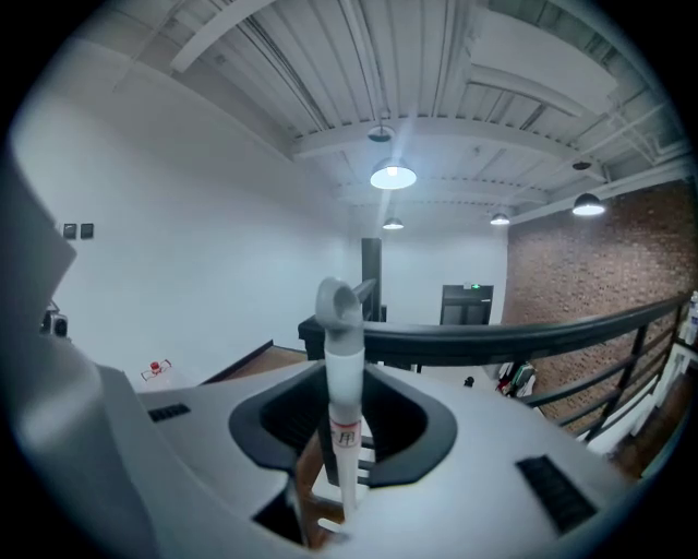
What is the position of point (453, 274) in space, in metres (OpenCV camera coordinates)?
(3.580, -0.134, 5.155)

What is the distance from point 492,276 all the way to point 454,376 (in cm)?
379.8

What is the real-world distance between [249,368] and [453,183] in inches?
205.97

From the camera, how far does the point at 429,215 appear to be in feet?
16.83

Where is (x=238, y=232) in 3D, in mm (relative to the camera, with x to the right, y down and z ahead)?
(-1204, -504, 1560)

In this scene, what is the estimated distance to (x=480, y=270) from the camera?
490.4 centimetres

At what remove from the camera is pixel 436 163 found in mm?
2741

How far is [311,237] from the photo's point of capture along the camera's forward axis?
3099mm

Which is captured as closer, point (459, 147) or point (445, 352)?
point (445, 352)

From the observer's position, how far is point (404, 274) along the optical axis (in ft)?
18.19

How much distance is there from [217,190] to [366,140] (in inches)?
75.95

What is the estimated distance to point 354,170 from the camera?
326.0cm

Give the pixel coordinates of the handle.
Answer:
(339, 409)

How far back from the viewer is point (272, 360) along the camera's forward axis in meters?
1.76

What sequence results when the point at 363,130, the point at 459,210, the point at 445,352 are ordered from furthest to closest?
the point at 459,210
the point at 363,130
the point at 445,352

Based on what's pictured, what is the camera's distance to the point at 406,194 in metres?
4.57

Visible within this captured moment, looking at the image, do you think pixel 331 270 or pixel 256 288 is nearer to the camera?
pixel 256 288

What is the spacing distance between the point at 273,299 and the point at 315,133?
2547mm
